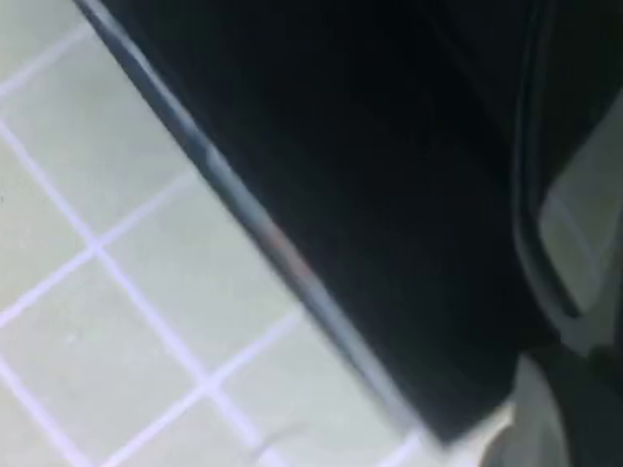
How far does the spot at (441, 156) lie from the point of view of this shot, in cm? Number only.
24.0

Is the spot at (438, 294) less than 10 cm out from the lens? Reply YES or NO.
NO

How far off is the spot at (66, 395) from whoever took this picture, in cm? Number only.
25.7

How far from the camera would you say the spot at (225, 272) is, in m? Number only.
0.264

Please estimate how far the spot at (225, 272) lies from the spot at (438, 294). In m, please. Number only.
0.059

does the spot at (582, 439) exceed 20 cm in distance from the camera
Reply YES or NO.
NO

